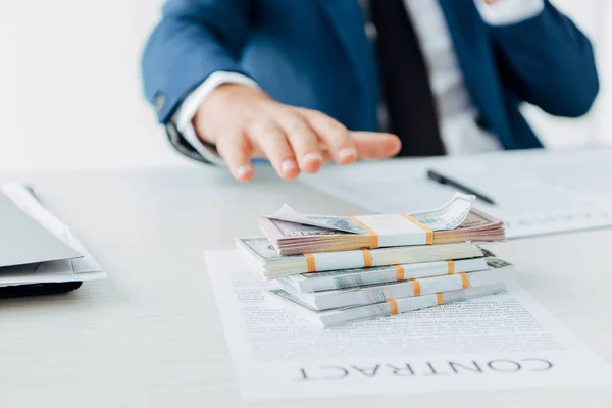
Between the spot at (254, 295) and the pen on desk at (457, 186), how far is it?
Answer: About 13.6 in.
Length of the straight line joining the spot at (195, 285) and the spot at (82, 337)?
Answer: About 4.5 in.
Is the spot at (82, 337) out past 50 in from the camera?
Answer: No.
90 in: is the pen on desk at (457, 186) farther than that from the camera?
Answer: No.
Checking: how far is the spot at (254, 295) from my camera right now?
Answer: About 35.2 in.
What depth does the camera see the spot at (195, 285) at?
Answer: About 36.3 in.
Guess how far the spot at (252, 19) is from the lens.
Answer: About 58.8 in.
